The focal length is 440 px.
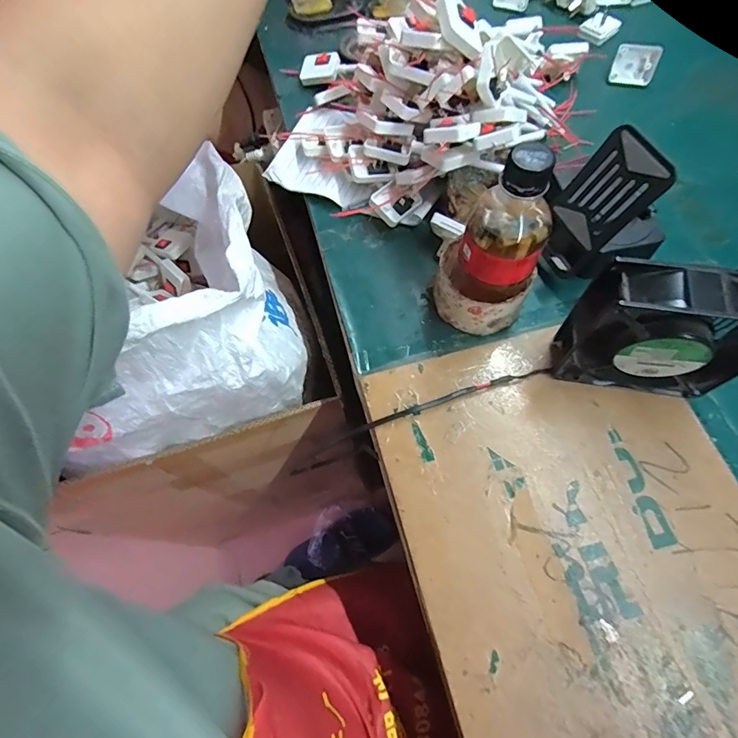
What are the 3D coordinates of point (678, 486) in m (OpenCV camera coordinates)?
(0.241, 0.091, 0.341)

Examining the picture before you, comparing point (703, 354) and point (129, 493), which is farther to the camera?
point (129, 493)

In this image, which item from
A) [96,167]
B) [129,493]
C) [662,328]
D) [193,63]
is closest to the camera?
[96,167]

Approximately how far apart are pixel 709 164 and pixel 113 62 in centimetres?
56.6

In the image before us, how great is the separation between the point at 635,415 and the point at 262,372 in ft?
1.026

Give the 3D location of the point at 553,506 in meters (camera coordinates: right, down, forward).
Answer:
(0.144, 0.107, 0.340)

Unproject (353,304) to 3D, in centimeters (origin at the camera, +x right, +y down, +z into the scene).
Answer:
(-1.5, -6.3, 42.3)

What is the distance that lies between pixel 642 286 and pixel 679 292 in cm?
2.2

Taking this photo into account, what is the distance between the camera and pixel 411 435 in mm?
369

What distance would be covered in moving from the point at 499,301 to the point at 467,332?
46mm

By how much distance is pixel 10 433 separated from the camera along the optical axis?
0.546 feet

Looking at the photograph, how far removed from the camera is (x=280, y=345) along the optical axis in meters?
0.428

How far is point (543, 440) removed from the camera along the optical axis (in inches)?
14.24

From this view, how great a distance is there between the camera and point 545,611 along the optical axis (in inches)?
12.23

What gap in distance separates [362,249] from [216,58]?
0.718ft

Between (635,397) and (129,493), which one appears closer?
(635,397)

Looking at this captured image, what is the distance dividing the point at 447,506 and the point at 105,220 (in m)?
0.295

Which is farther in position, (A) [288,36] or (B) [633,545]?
(A) [288,36]

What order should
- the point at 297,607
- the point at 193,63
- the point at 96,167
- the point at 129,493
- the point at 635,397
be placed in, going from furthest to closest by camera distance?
the point at 129,493 → the point at 297,607 → the point at 635,397 → the point at 193,63 → the point at 96,167

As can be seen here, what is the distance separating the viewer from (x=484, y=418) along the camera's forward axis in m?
0.372

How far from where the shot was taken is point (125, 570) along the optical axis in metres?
0.828

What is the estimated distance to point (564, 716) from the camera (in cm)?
28.6

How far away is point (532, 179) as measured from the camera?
279mm
